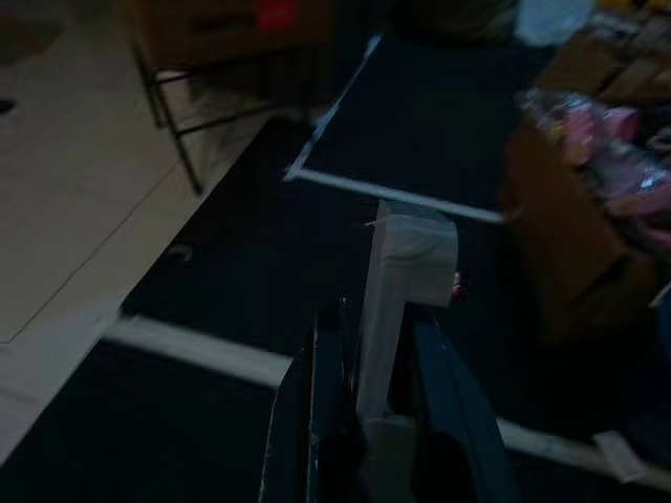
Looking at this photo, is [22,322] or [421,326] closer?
[421,326]

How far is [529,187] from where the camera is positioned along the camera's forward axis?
925 mm

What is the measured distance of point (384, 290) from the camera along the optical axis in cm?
7.7

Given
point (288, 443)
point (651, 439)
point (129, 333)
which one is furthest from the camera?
point (129, 333)

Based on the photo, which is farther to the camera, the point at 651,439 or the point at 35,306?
the point at 35,306

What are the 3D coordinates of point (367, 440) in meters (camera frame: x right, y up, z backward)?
(0.006, -0.034, -0.074)

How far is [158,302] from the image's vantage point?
38.23 inches

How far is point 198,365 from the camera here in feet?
2.872

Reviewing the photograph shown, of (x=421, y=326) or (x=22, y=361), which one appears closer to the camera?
(x=421, y=326)

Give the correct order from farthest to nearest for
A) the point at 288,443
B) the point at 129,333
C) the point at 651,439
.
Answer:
the point at 129,333, the point at 651,439, the point at 288,443

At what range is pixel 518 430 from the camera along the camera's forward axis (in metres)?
0.802

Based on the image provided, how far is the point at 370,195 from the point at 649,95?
2.436 ft

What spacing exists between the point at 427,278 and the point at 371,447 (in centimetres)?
3.1

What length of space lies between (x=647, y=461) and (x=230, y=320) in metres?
0.820

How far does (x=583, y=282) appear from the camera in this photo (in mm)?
753

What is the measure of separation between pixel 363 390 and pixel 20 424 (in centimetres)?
102.2

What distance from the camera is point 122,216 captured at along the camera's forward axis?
3.845ft

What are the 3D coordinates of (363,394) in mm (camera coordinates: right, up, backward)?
(5, -27, -79)

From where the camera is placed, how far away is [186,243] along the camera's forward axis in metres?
1.082

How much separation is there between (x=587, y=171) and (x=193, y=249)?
88.4 cm

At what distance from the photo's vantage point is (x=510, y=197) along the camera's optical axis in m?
1.072

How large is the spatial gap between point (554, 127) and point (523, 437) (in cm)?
60.6

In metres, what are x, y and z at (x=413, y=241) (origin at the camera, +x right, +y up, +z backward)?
(0.014, 0.001, -0.076)
